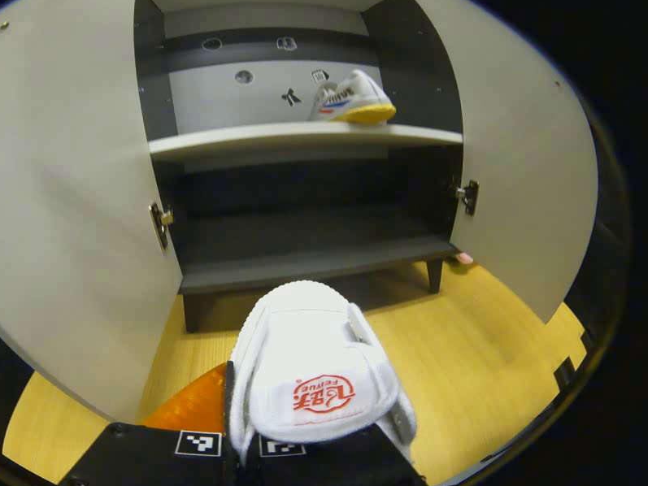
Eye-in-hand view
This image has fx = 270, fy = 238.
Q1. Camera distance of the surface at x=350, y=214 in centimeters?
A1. around 51.6 centimetres

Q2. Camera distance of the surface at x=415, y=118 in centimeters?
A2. around 43.8 centimetres

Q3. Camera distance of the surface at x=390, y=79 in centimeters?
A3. around 45.6 centimetres

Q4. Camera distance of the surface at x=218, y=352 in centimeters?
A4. around 33.2 centimetres

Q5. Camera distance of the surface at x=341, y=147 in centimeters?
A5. around 54.2 centimetres

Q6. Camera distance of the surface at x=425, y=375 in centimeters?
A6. around 29.9 centimetres

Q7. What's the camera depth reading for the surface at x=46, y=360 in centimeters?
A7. around 5.7 centimetres

